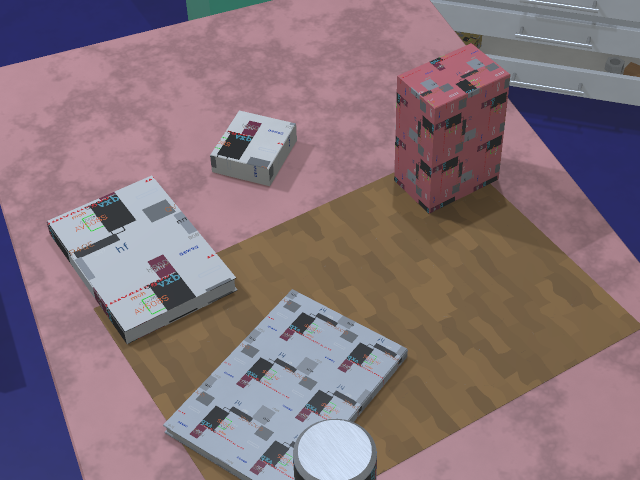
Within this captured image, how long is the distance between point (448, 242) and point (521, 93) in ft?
5.58

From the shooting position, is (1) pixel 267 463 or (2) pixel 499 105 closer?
(1) pixel 267 463

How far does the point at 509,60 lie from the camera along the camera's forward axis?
2.70 m

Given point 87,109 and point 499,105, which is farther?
point 87,109

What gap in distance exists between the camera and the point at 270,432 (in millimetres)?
1090

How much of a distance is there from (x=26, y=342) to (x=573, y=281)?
144.6 cm

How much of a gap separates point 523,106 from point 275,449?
6.312ft

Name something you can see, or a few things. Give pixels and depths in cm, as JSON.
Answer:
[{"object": "box", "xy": [450, 126], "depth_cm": 122.3}]

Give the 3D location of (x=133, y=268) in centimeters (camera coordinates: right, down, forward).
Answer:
(-18.9, 2.9, 122.5)

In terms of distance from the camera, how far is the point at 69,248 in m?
1.25

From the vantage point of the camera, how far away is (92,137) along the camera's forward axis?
1398mm

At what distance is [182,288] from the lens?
120.5cm

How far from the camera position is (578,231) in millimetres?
1274

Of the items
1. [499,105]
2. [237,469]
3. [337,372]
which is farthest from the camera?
[499,105]

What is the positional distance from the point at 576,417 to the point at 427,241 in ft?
0.85

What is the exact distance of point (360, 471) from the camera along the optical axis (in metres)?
0.93

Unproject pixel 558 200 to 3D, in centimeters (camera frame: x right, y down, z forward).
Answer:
(25.8, -4.3, 130.8)

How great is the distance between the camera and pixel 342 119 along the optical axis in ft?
4.63
